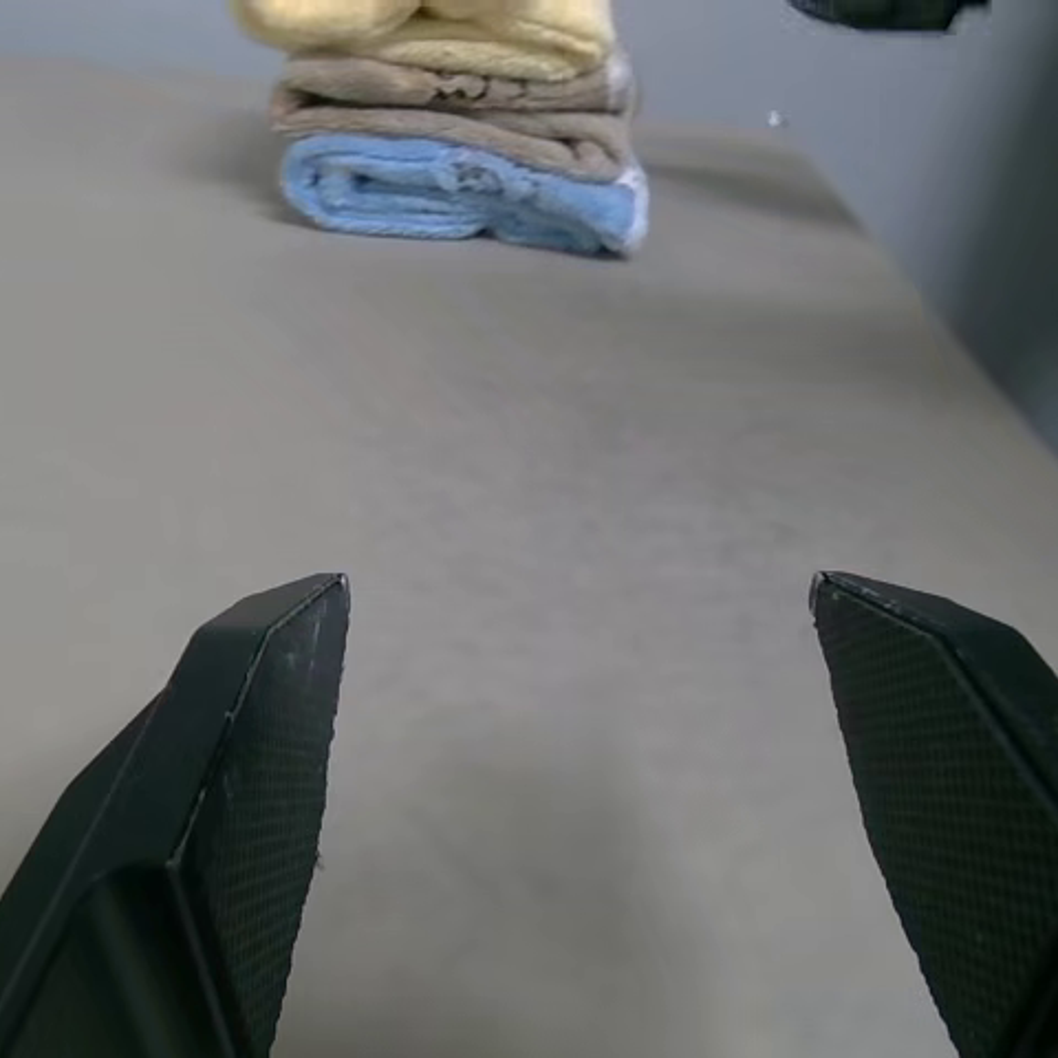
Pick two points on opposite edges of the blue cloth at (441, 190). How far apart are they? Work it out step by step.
Actual span ≈ 16.1 cm
Edges: (283, 177), (646, 209)
Apparent span = sqrt((646 - 283)^2 + (209 - 177)^2) = 364 px
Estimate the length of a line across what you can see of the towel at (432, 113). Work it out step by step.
Actual span ≈ 15.5 cm
Edges: (276, 91), (629, 142)
Apparent span = sqrt((629 - 276)^2 + (142 - 91)^2) = 357 px
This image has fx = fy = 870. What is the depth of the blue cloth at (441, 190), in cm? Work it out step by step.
Depth = focal length * actual span / apparent span = 870 * 16.1 / 364 = 38.5 cm
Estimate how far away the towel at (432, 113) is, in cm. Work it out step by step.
Depth = focal length * actual span / apparent span = 870 * 15.5 / 357 = 37.8 cm
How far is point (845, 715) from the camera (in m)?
0.095
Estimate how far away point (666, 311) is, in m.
0.344
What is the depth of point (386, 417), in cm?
25.4
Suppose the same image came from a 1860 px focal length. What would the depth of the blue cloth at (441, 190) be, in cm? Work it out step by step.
Depth = focal length * actual span / apparent span = 1860 * 16.1 / 364 = 82.3 cm
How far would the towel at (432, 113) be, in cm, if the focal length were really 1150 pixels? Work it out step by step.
Depth = focal length * actual span / apparent span = 1150 * 15.5 / 357 = 49.9 cm
